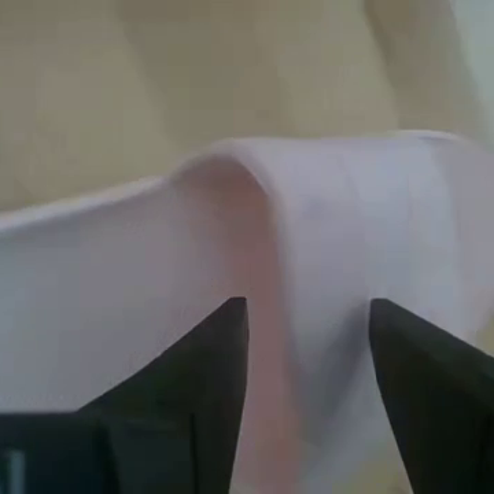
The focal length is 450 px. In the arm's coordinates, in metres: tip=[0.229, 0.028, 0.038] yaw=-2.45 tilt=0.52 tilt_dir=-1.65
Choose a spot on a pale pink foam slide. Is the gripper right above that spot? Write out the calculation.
Pale pink foam slide: pixel (291, 261)
Spot straight below the gripper: (298, 312)
Error right in the picture: about -0.003 m
Error up in the picture: about 0.014 m
Picture right, in the arm's axes = (cos(yaw), sin(yaw)) = (cos(-2.45), sin(-2.45)) = (-0.770, -0.638)
Picture up, in the arm's axes = (-sin(yaw), cos(yaw)) = (0.638, -0.770)
Move = error right * picture right + error up * picture up = -0.003 * (-0.770, -0.638) + 0.014 * (0.638, -0.770) = (0.011, -0.009) m
Goal = tip + move = (0.229, 0.028) + (0.011, -0.009) = (0.240, 0.019) m
Length of the move = sqrt(0.011^2 + (-0.009)^2) = 0.014 m
Lined up (within 0.02 m)? 0.014 < 0.02, so yes
